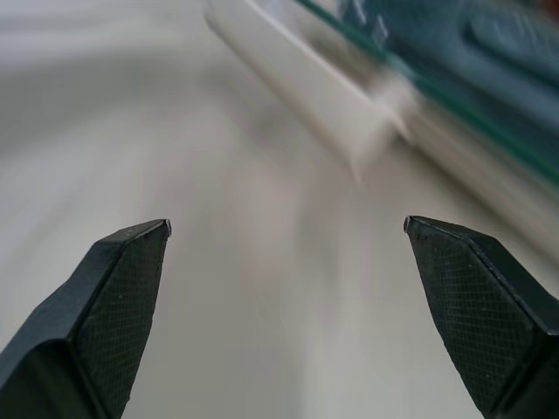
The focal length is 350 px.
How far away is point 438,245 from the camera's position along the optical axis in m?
0.085

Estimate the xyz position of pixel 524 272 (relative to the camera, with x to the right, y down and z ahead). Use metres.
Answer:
(0.048, 0.012, 0.066)

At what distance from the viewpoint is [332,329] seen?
159mm

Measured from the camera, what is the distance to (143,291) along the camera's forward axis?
0.080 metres

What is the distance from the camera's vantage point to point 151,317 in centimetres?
8.7

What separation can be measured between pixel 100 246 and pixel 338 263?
0.435 feet

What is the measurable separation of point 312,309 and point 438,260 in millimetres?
91

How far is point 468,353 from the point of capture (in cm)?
7.2

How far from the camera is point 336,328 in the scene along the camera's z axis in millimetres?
159

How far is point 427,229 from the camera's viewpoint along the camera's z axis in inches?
3.57

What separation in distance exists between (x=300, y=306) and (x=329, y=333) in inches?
0.72

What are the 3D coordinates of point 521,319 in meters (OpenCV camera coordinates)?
(0.043, 0.019, 0.059)

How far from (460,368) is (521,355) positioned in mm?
19

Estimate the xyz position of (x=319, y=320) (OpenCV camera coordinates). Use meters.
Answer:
(0.021, 0.053, 0.162)

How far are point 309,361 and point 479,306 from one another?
0.312ft

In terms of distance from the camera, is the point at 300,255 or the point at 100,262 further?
the point at 300,255

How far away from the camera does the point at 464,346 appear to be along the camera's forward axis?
7.3cm

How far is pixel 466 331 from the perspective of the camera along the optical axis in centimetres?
7.3

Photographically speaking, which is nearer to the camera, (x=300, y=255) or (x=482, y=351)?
(x=482, y=351)

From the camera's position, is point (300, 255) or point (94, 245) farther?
point (300, 255)

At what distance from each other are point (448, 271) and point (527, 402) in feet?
0.094

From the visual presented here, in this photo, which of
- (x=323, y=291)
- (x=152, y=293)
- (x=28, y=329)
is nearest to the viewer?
(x=28, y=329)

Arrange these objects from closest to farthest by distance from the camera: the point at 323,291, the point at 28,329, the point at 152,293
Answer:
the point at 28,329
the point at 152,293
the point at 323,291
